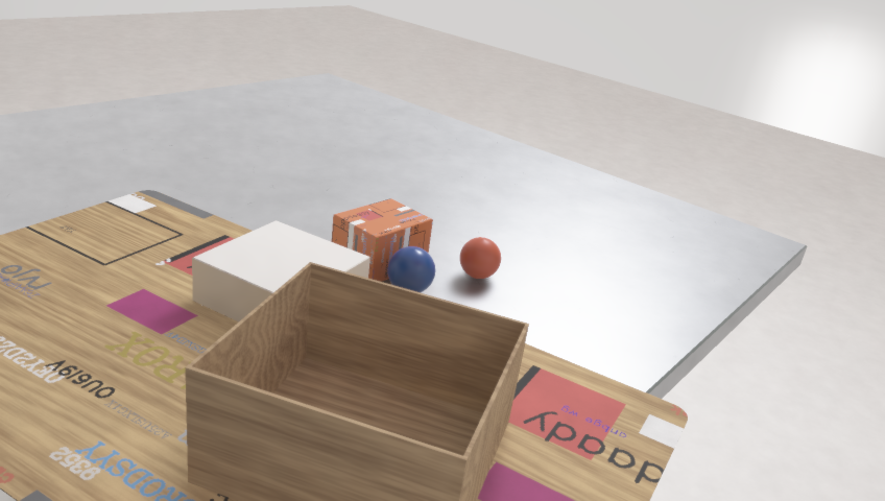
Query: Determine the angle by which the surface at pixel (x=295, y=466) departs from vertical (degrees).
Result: 0
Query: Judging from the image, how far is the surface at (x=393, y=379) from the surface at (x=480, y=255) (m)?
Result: 0.190
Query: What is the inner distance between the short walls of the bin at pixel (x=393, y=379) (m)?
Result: 0.156
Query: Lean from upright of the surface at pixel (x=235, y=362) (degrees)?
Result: 0
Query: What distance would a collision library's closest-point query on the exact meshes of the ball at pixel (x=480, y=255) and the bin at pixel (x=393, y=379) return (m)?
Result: 0.183
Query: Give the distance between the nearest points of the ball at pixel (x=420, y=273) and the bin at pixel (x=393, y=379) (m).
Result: 0.117
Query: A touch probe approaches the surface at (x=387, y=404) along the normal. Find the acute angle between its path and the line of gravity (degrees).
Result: 0
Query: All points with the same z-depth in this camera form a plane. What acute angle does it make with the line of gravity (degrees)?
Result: 26
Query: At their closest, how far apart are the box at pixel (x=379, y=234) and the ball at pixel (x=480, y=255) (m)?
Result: 0.031
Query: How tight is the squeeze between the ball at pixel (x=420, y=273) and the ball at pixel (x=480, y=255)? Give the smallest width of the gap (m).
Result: 0.038
